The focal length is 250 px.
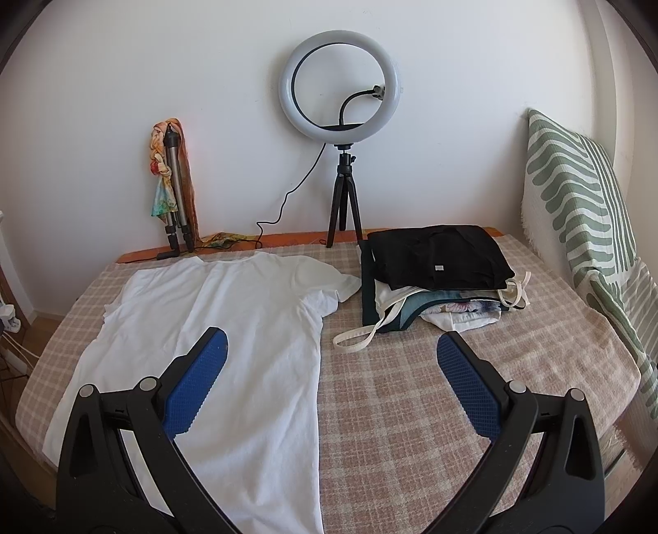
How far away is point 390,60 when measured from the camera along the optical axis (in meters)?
0.338

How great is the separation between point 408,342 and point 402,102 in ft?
1.669

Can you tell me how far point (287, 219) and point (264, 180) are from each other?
113mm

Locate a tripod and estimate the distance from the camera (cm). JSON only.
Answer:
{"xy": [344, 185], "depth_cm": 51.8}

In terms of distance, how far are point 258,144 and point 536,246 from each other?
75.9 centimetres

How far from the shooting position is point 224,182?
55.1 centimetres

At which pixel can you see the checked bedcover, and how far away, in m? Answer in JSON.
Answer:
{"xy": [411, 390], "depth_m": 0.266}

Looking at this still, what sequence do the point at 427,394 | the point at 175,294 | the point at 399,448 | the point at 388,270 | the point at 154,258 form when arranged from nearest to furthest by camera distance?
the point at 399,448, the point at 427,394, the point at 388,270, the point at 175,294, the point at 154,258

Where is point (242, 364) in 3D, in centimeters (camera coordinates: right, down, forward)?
(-11.4, 12.9, 29.8)

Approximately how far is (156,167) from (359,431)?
1.970 ft

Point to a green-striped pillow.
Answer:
(576, 214)

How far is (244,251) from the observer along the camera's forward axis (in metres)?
0.557

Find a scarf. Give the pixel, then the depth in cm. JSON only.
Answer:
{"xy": [164, 199], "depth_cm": 48.8}

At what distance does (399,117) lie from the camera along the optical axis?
0.504 metres

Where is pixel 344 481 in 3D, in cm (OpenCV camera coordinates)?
(1.3, 21.0, 18.0)

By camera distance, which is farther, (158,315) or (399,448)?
(158,315)

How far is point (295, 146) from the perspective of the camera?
0.526 metres

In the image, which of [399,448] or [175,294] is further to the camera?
[175,294]

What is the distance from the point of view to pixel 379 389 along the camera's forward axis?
27.2cm

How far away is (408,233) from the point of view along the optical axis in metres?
0.443

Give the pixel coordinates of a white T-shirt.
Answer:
[230, 329]

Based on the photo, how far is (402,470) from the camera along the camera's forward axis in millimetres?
184
